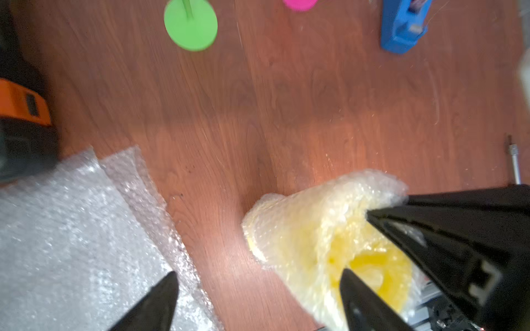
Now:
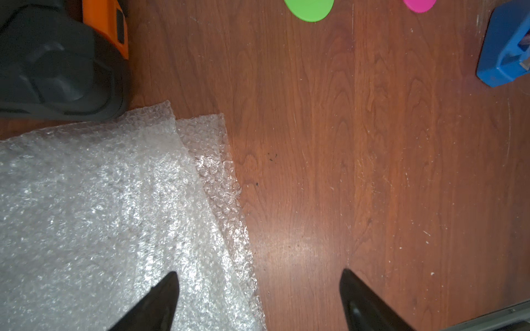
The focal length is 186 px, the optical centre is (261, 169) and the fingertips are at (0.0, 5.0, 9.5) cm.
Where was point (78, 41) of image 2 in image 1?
out of view
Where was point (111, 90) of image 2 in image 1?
[29, 154]
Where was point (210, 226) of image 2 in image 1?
[141, 237]
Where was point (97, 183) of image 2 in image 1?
[44, 222]
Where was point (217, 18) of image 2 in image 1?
[118, 71]
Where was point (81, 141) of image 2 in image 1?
[26, 193]
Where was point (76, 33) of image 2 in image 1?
out of view
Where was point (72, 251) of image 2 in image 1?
[39, 276]
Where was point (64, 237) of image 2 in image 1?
[31, 266]
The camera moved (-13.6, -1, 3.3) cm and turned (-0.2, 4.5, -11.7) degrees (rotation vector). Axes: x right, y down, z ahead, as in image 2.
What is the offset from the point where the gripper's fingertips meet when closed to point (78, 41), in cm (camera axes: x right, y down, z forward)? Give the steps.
In image 1: out of view, so can't triangulate
Estimated depth ≈ 11.8 cm
Right of the camera ≈ -11.6 cm
Down from the camera ≈ -7.7 cm
From the fingertips = (right, down, depth) - fingertips = (-11.6, -7.7, 11.8) - (0.0, 5.0, 9.5) = (-11.6, -12.7, 2.3) cm
Between the fingers? no
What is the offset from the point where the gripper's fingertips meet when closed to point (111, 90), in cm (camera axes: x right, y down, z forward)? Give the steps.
In image 1: (29, 154)
Lens distortion: small
With the camera's turn undone = (29, 154) rotated by (0.2, -4.5, 11.7) degrees = (-3, 98)
Parallax in x = -3 - 111 = -114 px
Pixels from centre = -3 - 261 = -264 px
Depth = (focal length × move right - pixels from centre × move ahead) / parallax = (186 × (-13.6) - (-264) × 3.3) / (-114) = (-2529.6 - (-871.2)) / (-114) = -1658.4 / (-114) = 14.5 cm
Right of the camera ≈ -11.7 cm
Down from the camera ≈ -5.9 cm
From the fingertips = (right, down, depth) - fingertips = (-11.7, -5.9, 14.5) - (0.0, 5.0, 9.5) = (-11.7, -10.9, 5.0) cm
Between the fingers? no
